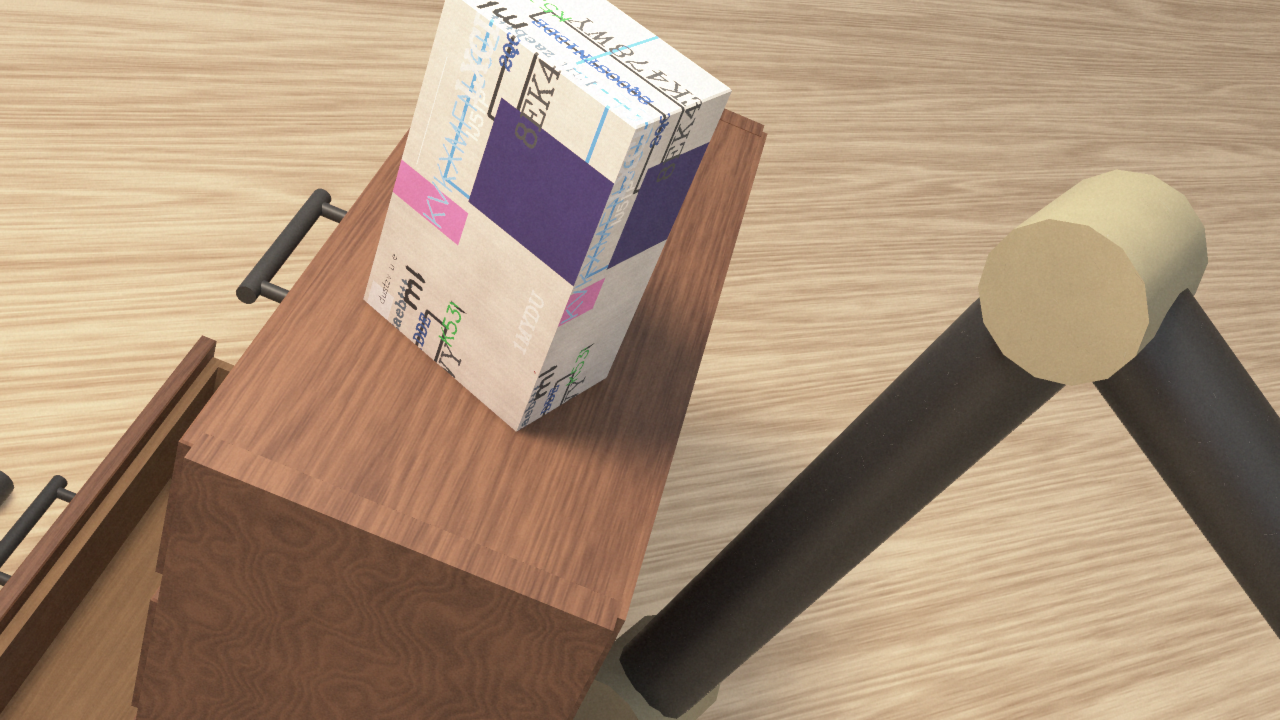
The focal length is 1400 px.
What's the camera's distance to the box at pixel <538, 194>?
a: 55 centimeters b: 27 centimeters
a
I need the actual distance from the box at pixel <538, 194> to the surface at <975, 98>, not the on-screen one.
a: 97 centimeters b: 169 centimeters c: 293 centimeters d: 56 centimeters
b
Length of the straight line joining the surface at <640, 642> and the surface at <742, 553>?
a: 3 centimeters b: 12 centimeters c: 6 centimeters
b
Tell which is farther away: the surface at <638, 69> or the surface at <104, 558>.
a: the surface at <104, 558> b: the surface at <638, 69>
a
How far off is the surface at <104, 558> from the surface at <638, 69>?
a: 62 centimeters b: 122 centimeters
a
Depth-wise, the surface at <742, 553> or the surface at <431, 597>: which comes first?
a: the surface at <742, 553> b: the surface at <431, 597>
b
what depth is the surface at <640, 642> at
a: 85 centimeters b: 238 centimeters c: 142 centimeters
a
